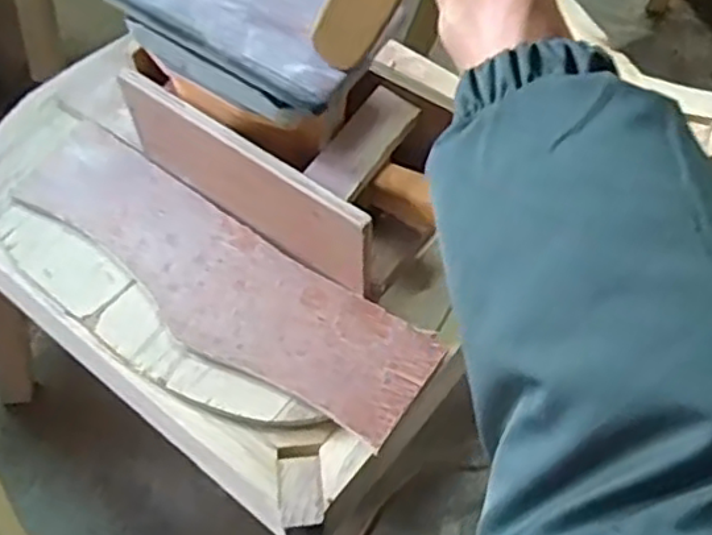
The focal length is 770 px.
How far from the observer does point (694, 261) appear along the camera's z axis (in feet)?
0.84

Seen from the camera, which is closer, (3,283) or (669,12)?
(3,283)

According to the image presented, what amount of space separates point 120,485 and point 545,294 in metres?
0.86

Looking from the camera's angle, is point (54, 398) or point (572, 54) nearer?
point (572, 54)

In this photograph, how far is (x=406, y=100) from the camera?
0.62 metres

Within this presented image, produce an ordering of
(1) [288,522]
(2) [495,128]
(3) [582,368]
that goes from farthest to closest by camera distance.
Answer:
(1) [288,522] > (2) [495,128] > (3) [582,368]

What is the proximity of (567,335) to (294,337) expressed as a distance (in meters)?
0.38

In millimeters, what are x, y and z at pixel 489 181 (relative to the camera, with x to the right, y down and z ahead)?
(49, -32, 285)

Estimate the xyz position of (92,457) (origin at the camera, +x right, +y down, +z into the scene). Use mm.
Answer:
(-348, 252, 1005)

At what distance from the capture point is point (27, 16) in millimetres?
1080

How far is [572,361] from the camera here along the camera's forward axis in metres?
0.26

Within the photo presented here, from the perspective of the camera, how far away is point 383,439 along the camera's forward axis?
573 millimetres

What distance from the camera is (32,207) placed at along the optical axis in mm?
689

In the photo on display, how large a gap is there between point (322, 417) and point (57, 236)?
0.961 ft

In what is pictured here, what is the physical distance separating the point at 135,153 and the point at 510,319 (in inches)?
20.70

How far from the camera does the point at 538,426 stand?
0.863 ft

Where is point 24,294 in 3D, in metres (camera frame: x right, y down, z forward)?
(-0.296, 0.024, 0.679)

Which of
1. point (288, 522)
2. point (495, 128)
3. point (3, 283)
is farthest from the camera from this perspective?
point (3, 283)

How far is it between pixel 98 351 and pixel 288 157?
0.23 meters

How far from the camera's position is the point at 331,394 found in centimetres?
59.1

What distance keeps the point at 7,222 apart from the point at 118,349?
0.17 meters

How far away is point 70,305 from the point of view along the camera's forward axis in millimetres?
650

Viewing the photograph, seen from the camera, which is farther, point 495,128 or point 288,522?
point 288,522
